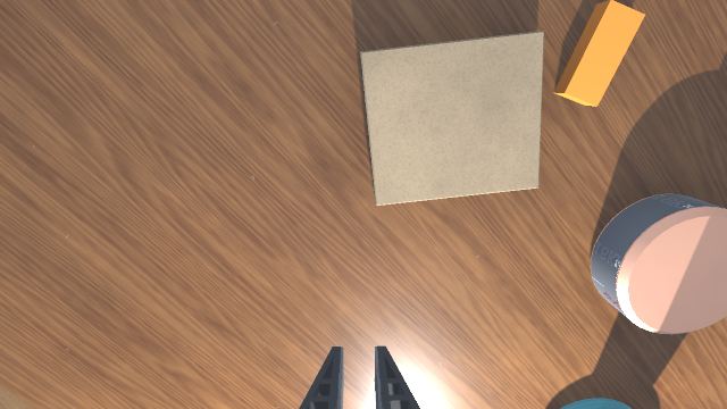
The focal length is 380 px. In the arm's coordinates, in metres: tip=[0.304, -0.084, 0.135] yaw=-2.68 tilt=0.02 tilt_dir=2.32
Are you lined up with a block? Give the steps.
Block: at (599, 52)
Spot straight below the gripper: (357, 231)
Error right in the picture: about 0.133 m
Error up in the picture: about 0.107 m
Picture right, in the arm's axes = (cos(yaw), sin(yaw)) = (cos(-2.68), sin(-2.68)) = (-0.895, -0.445)
Picture up, in the arm's axes = (-sin(yaw), cos(yaw)) = (0.445, -0.895)
Move = error right * picture right + error up * picture up = 0.133 * (-0.895, -0.445) + 0.107 * (0.445, -0.895) = (-0.071, -0.155) m
Goal = tip + move = (0.304, -0.084) + (-0.071, -0.155) = (0.233, -0.239) m
Distance to move = sqrt((-0.071)^2 + (-0.155)^2) = 0.170 m
Lined up (within 0.02 m)? 0.170 >= 0.02, so no
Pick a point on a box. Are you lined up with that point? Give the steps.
Box: at (454, 117)
Spot straight below the gripper: (357, 231)
Error right in the picture: about 0.055 m
Error up in the picture: about 0.074 m
Picture right, in the arm's axes = (cos(yaw), sin(yaw)) = (cos(-2.68), sin(-2.68)) = (-0.895, -0.445)
Picture up, in the arm's axes = (-sin(yaw), cos(yaw)) = (0.445, -0.895)
Move = error right * picture right + error up * picture up = 0.055 * (-0.895, -0.445) + 0.074 * (0.445, -0.895) = (-0.016, -0.091) m
Goal = tip + move = (0.304, -0.084) + (-0.016, -0.091) = (0.288, -0.175) m
Distance to move = sqrt((-0.016)^2 + (-0.091)^2) = 0.092 m
Lined up (within 0.02 m)? 0.092 >= 0.02, so no
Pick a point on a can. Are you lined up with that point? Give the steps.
Can: at (665, 264)
Spot straight below the gripper: (357, 231)
Error right in the picture: about 0.179 m
Error up in the picture: about -0.009 m
Picture right, in the arm's axes = (cos(yaw), sin(yaw)) = (cos(-2.68), sin(-2.68)) = (-0.895, -0.445)
Picture up, in the arm's axes = (-sin(yaw), cos(yaw)) = (0.445, -0.895)
Move = error right * picture right + error up * picture up = 0.179 * (-0.895, -0.445) + (-0.009) * (0.445, -0.895) = (-0.164, -0.072) m
Goal = tip + move = (0.304, -0.084) + (-0.164, -0.072) = (0.140, -0.156) m
Distance to move = sqrt((-0.164)^2 + (-0.072)^2) = 0.179 m
Lined up (within 0.02 m)? 0.179 >= 0.02, so no
